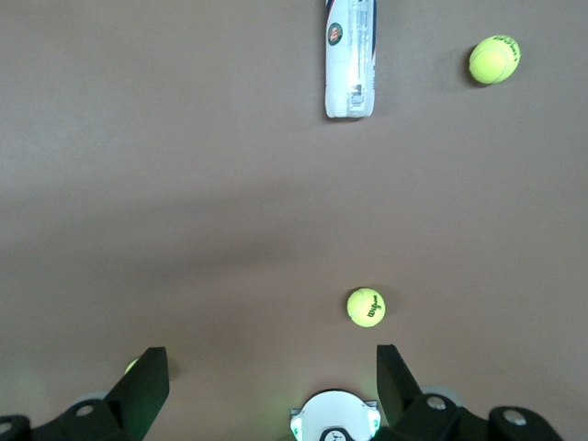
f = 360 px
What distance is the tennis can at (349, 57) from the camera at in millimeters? 522
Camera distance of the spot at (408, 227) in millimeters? 645
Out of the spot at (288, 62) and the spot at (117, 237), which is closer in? spot at (288, 62)
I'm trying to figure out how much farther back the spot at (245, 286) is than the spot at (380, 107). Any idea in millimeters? 92
